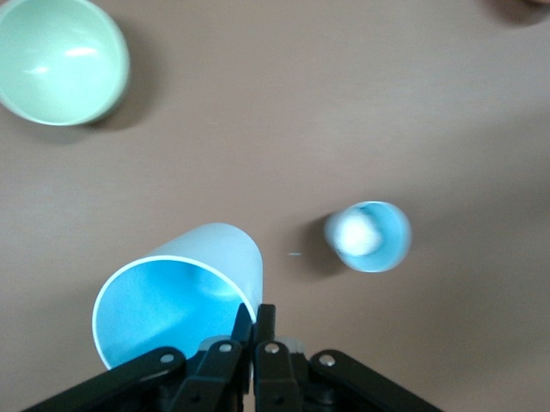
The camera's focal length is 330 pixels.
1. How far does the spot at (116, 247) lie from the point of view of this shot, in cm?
40.3 centimeters
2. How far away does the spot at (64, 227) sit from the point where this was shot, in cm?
39.5 centimeters
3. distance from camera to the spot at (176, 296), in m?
0.200 meters
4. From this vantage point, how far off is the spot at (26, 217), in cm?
39.0 centimeters
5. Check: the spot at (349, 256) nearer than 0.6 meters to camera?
yes
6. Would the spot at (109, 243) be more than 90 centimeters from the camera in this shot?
no
